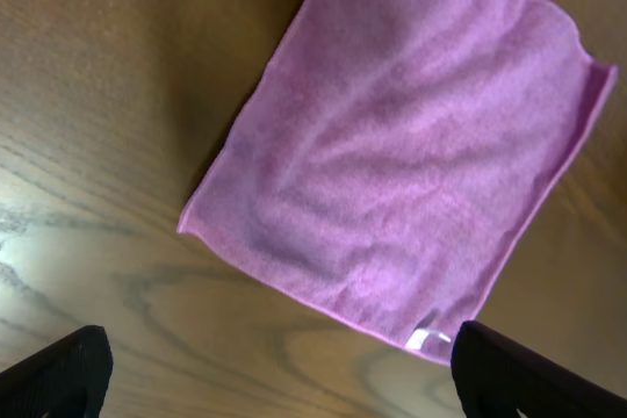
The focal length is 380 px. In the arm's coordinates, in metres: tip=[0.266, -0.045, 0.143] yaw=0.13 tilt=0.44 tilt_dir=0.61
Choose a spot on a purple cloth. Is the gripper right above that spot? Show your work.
Purple cloth: at (412, 127)
Spot straight below the gripper: (176, 203)
Gap right in the picture: about 0.175 m
Gap up in the picture: about 0.046 m
Picture right, in the arm's axes = (cos(yaw), sin(yaw)) = (cos(0.13), sin(0.13)) = (0.992, 0.130)
Picture up, in the arm's axes = (-sin(yaw), cos(yaw)) = (-0.130, 0.992)
Move = gap right * picture right + gap up * picture up = 0.175 * (0.992, 0.130) + 0.046 * (-0.130, 0.992) = (0.168, 0.068) m
New position = tip + move = (0.266, -0.045) + (0.168, 0.068) = (0.434, 0.023) m
Distance to move = sqrt(0.168^2 + 0.068^2) = 0.181 m
Lined up (within 0.02 m)? 0.181 >= 0.02, so no
